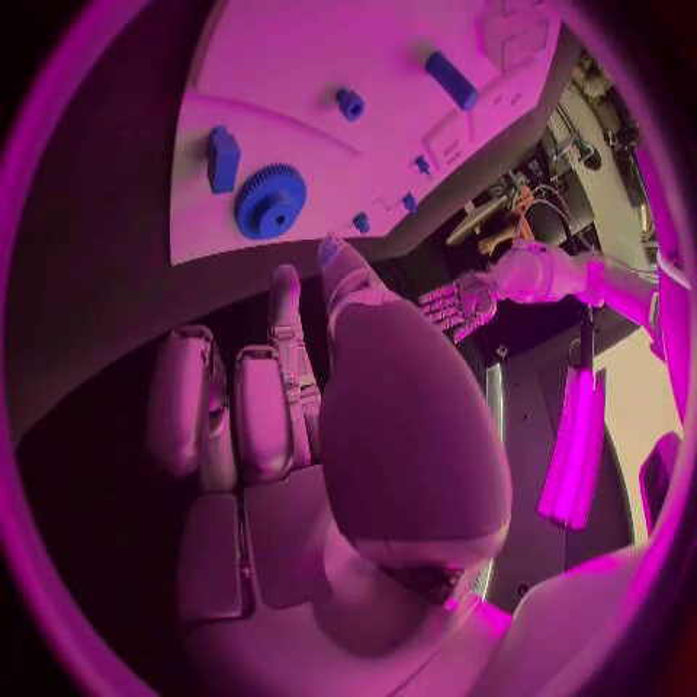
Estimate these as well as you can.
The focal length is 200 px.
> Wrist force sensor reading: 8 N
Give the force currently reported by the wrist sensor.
8 N
> Need depth of the block near x=221, y=159 from the camera. Roughly is fine.
65 millimeters
> What's the range from the camera to the surface at x=215, y=250? Roughly is fine.
143 millimeters
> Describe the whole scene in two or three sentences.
A fisheye view with a strong pink tint shows a large robotic hand reaching towards a pale board. Blue parts lie on the board, including a big toothed wheel, a rectangular block and several smaller pieces. Another robotic hand and some cluttered equipment can be seen on the right.
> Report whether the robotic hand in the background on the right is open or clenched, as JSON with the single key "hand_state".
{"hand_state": "open"}
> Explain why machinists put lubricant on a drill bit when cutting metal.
It reduces friction and heat, which helps the bit cut cleanly and stay sharp longer.
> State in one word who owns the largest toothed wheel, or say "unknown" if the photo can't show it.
Unknown
> What is the depth value of the gear near x=270, y=201? Roughly is fine.
122 millimeters
> Can you tell how far the surface at x=263, y=180 is from the camera? Roughly is fine.
110 millimeters
